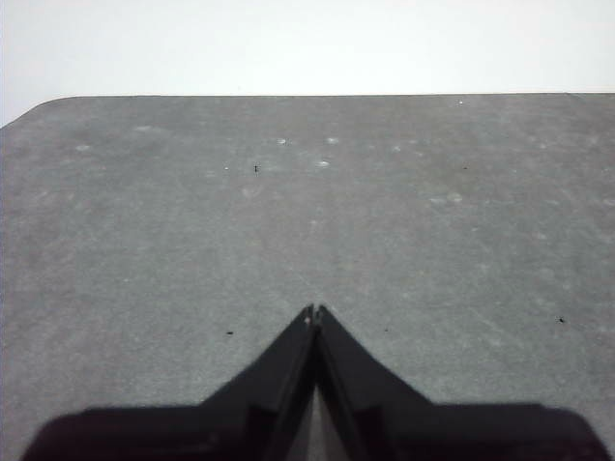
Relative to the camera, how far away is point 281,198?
0.44 metres

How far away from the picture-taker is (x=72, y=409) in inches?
9.41

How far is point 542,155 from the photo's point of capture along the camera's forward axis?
524 millimetres

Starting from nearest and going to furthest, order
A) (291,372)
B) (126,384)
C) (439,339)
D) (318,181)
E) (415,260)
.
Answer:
(291,372), (126,384), (439,339), (415,260), (318,181)

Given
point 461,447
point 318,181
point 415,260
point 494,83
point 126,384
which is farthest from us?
point 494,83

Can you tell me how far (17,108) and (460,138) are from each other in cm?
68.8

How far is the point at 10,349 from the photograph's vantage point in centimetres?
27.4

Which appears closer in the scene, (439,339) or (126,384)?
(126,384)

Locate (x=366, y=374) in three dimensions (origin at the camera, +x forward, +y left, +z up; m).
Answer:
(0.089, -0.012, -0.029)

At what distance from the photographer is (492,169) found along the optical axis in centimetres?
49.2

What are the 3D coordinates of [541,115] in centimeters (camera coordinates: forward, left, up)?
(64.8, -34.7, 17.0)

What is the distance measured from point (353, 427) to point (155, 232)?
0.34 metres

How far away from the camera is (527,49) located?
70.4cm

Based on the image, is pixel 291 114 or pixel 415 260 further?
pixel 291 114

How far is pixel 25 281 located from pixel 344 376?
32.3 cm

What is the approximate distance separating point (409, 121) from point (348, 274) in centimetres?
36.8

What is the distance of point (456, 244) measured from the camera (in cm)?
36.9

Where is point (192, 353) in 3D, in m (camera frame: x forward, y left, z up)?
(0.271, 0.070, -0.076)

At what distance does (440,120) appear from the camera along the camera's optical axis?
2.072 ft

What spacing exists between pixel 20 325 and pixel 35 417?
0.267 feet

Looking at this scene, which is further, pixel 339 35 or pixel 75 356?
pixel 339 35

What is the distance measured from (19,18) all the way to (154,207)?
0.46m

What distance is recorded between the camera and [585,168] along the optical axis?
1.623 feet
